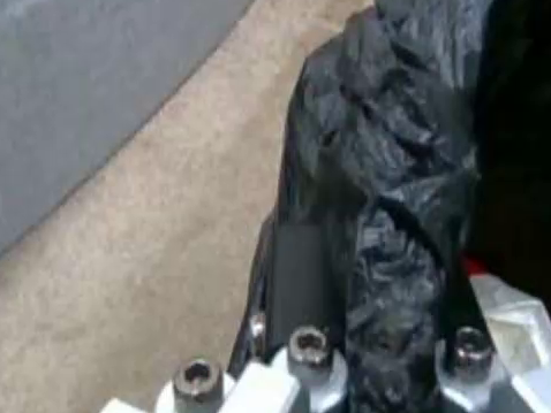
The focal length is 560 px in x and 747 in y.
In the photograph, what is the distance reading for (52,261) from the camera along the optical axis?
1.799 feet

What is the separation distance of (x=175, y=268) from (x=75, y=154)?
13.6 cm

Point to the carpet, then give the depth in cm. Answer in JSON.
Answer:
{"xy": [96, 259], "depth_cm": 55.1}

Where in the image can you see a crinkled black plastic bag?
(393, 135)

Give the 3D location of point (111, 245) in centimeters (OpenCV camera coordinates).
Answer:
(-15.9, 2.9, 55.9)

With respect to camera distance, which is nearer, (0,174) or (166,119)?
(0,174)

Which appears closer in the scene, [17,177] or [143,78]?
[17,177]

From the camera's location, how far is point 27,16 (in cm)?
47.1

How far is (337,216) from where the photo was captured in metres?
0.12

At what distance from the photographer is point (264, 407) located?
0.09 m

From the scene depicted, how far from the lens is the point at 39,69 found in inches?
19.67

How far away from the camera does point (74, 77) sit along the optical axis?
20.91 inches

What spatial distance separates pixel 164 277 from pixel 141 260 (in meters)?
0.03

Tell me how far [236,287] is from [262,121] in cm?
17.3

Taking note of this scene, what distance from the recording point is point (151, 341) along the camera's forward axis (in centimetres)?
50.7

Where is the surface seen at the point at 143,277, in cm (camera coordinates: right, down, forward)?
(-12.4, 5.1, 54.0)

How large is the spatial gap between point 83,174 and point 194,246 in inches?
5.23

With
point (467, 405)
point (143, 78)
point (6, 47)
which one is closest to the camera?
point (467, 405)

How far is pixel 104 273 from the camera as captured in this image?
543mm
